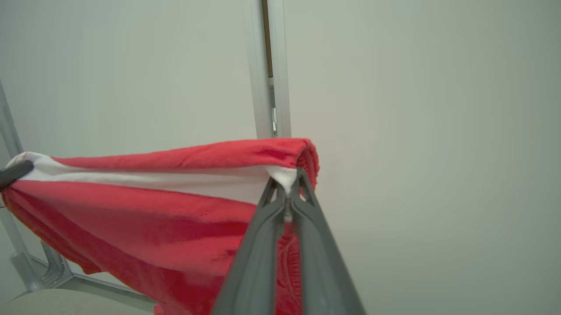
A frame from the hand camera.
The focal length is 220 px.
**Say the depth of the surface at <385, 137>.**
about 0.415m

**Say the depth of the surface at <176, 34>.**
about 0.491m

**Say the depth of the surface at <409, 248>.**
about 0.448m

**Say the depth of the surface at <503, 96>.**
about 0.355m

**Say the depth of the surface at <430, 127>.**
about 0.393m

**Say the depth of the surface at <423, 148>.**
about 0.401m

